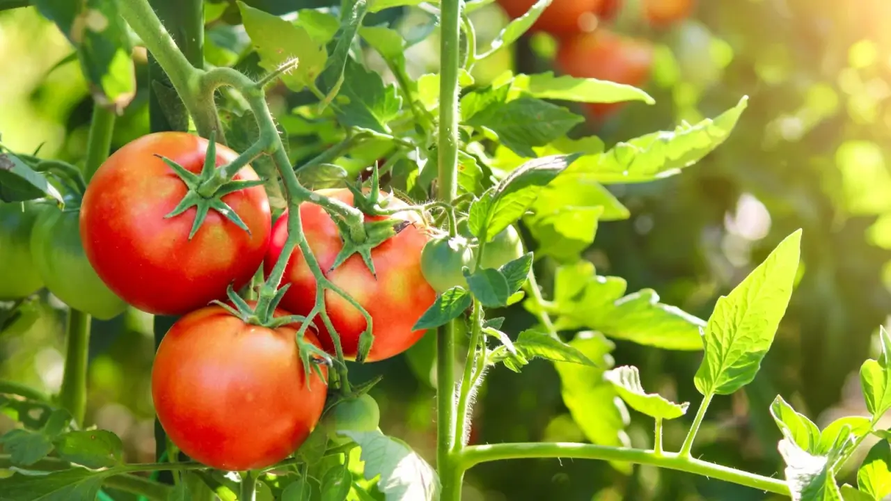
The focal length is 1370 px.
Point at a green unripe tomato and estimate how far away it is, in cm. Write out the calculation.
Position in the image: (445, 262)
Endpoints: (431, 286), (461, 236)
Apparent size = √((461 - 431)² + (286 - 236)²) = 58 px
Physical size ≈ 2.3 cm
Distance from the camera = focal length × physical size / apparent size = 1370 × 2.3 / 58 = 54.3 cm
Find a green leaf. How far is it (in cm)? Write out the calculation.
Position in the image: (747, 321)
Endpoints: (706, 394), (799, 230)
Apparent size = √((799 - 706)² + (394 - 230)²) = 189 px
Physical size ≈ 7.2 cm
Distance from the camera = focal length × physical size / apparent size = 1370 × 7.2 / 189 = 52.2 cm
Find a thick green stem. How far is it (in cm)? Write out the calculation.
Position in the image: (618, 456)
Endpoints: (466, 447), (784, 482)
Apparent size = √((784 - 466)² + (482 - 447)²) = 320 px
Physical size ≈ 12.9 cm
Distance from the camera = focal length × physical size / apparent size = 1370 × 12.9 / 320 = 55.2 cm
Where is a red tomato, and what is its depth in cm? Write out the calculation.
Position in the image: (162, 241)
Endpoints: (91, 184), (251, 275)
Apparent size = √((251 - 91)² + (275 - 184)²) = 184 px
Physical size ≈ 7.1 cm
Distance from the camera = focal length × physical size / apparent size = 1370 × 7.1 / 184 = 52.9 cm
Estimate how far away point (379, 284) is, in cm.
54.1
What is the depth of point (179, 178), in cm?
52.3
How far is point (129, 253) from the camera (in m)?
0.525
